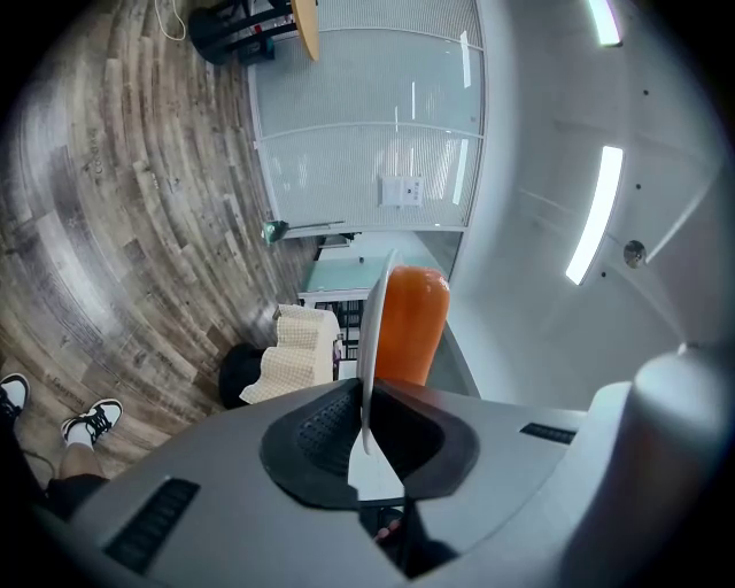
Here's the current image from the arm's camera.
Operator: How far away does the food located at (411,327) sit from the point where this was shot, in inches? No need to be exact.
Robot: About 4 inches.
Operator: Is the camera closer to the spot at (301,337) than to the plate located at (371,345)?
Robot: no
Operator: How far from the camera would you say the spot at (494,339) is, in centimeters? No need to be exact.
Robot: About 174 centimeters from the camera.
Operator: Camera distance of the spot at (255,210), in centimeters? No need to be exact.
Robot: The camera is 127 centimeters from the spot at (255,210).
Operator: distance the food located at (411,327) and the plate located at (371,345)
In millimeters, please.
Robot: About 27 millimeters, straight-line.
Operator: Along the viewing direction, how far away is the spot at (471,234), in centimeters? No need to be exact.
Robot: Roughly 181 centimeters from the viewpoint.
